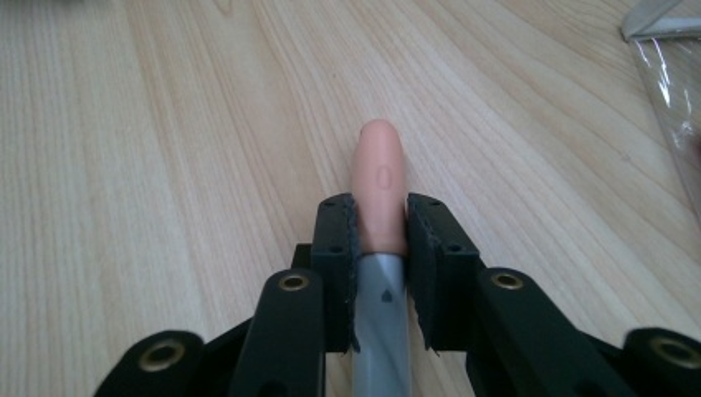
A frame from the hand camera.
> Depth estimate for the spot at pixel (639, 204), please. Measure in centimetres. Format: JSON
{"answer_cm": 12.0}
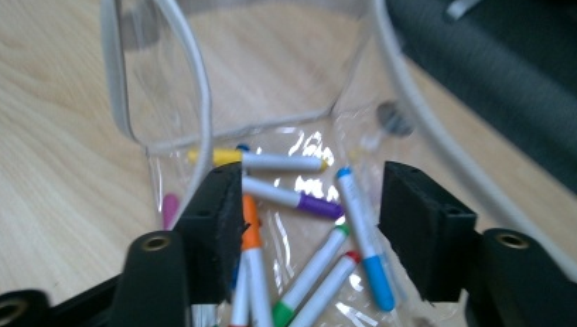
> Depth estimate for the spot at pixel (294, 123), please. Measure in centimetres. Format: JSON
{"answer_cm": 33.5}
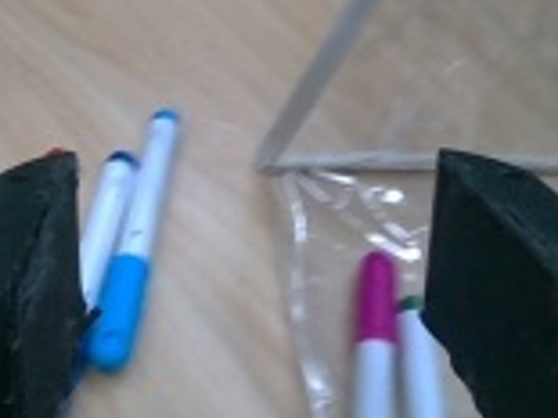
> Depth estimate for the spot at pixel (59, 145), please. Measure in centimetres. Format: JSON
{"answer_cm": 36.0}
